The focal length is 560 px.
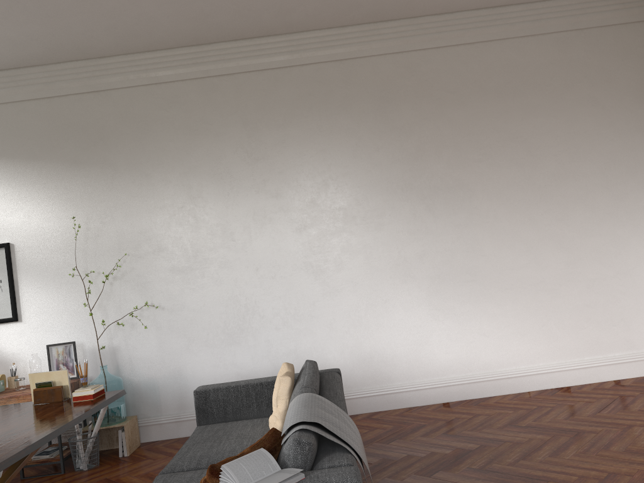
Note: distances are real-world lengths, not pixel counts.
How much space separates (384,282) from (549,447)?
7.45 ft

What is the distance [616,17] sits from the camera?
19.1 feet

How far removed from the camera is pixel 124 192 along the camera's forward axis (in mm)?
5780

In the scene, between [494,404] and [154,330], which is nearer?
[494,404]

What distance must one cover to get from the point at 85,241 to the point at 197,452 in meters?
2.98

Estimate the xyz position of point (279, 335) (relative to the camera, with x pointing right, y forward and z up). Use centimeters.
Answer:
(-44, 573, -84)

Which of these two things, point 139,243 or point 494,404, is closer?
point 494,404

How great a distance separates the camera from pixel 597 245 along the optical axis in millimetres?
5770

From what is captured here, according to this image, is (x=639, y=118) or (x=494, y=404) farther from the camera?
(x=639, y=118)

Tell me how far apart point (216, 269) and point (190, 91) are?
1877mm

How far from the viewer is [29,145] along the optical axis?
580 cm

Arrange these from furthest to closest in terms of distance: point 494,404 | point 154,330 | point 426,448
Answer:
1. point 154,330
2. point 494,404
3. point 426,448

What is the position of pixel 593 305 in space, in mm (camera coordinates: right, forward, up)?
(2797, 5747, -532)

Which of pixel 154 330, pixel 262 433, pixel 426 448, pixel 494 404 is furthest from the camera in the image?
pixel 154 330

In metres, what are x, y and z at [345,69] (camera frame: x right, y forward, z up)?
(0.25, 5.83, 1.93)

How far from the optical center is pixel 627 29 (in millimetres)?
5847

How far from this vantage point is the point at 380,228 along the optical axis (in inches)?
227

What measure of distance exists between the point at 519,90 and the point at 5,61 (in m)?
5.27

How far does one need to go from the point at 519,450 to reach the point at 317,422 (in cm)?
209

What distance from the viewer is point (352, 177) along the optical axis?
19.0 ft

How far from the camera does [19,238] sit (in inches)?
227

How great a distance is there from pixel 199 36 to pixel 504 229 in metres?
3.69

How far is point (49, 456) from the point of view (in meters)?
5.01
